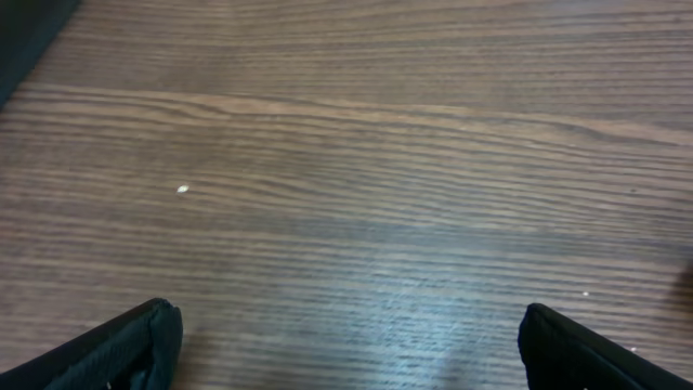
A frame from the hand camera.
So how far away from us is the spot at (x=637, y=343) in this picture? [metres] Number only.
0.132
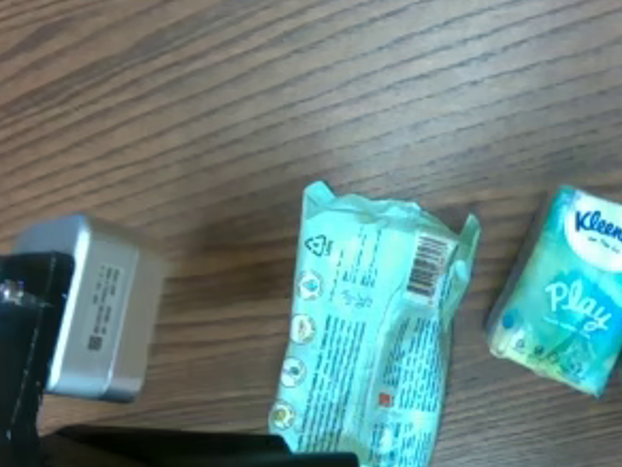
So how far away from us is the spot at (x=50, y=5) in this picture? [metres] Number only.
0.333
